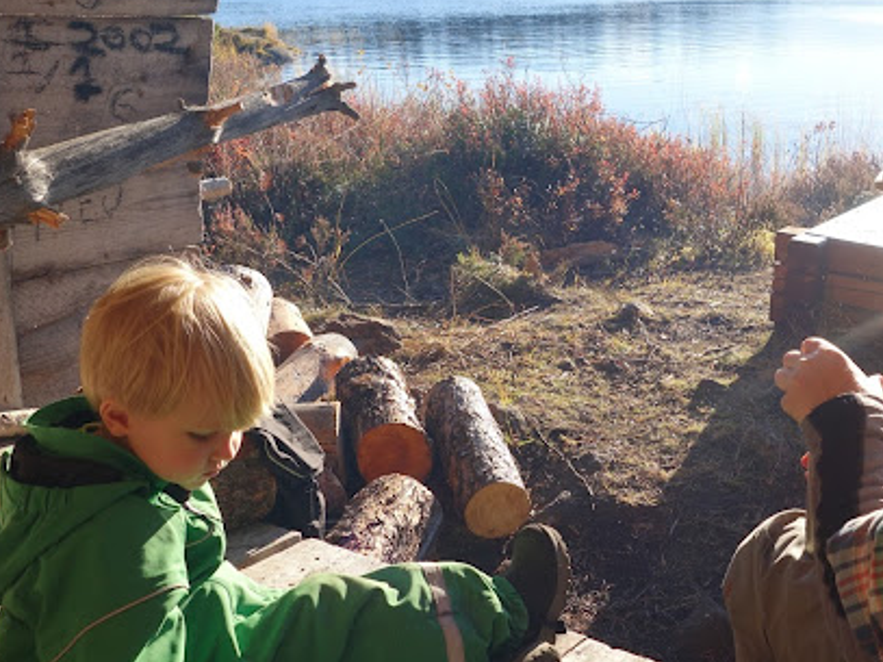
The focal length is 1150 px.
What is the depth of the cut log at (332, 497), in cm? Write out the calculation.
Opposite edges: (327, 466), (338, 518)
Real span ≈ 21.9 cm
Span in the image = √((338 - 327)² + (518 - 466)²) = 53 px
Distance = focal length · real span / span in the image = 1150 · 21.9 / 53 = 475.2 cm
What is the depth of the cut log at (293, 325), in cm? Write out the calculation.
Opposite edges: (283, 298), (283, 361)
Real span ≈ 32.9 cm
Span in the image = 361 - 298 = 63 px
Distance = focal length · real span / span in the image = 1150 · 32.9 / 63 = 600.6 cm
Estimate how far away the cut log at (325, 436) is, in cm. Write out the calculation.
Opposite edges: (332, 401), (338, 477)
Real span ≈ 32.1 cm
Span in the image = √((338 - 332)² + (477 - 401)²) = 76 px
Distance = focal length · real span / span in the image = 1150 · 32.1 / 76 = 485.7 cm
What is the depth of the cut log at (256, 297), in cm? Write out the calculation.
Opposite edges: (230, 266), (268, 336)
Real span ≈ 40.1 cm
Span in the image = √((268 - 230)² + (336 - 266)²) = 80 px
Distance = focal length · real span / span in the image = 1150 · 40.1 / 80 = 576.4 cm
